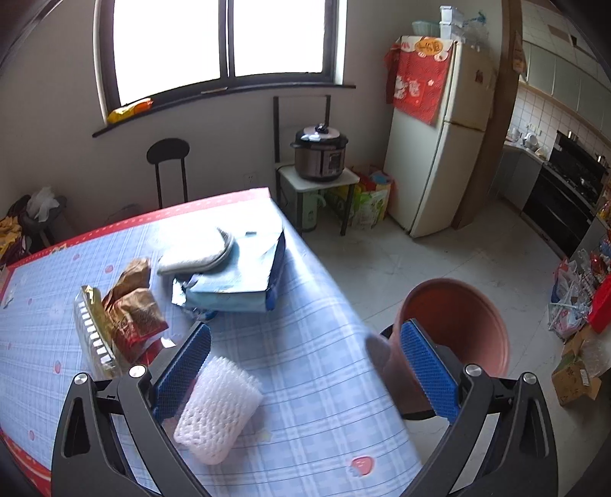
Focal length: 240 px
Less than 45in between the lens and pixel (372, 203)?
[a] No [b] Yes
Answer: a
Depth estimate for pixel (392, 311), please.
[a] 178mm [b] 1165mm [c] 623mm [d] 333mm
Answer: b
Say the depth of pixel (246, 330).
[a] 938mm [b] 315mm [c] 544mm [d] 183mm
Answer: b
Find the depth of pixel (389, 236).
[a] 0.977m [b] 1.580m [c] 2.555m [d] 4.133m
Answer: b
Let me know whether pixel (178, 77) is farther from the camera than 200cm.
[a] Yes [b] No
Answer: b
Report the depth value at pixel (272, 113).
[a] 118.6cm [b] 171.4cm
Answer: a
